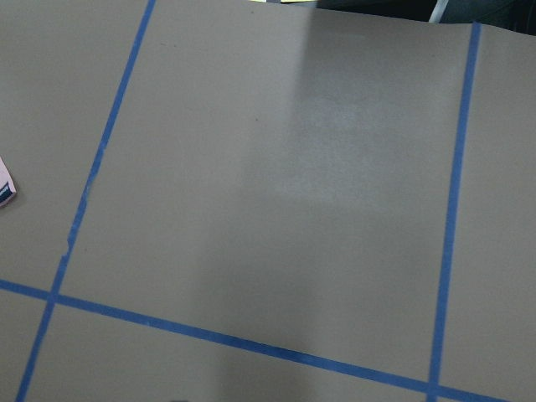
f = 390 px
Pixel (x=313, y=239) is 0 mm above the table.
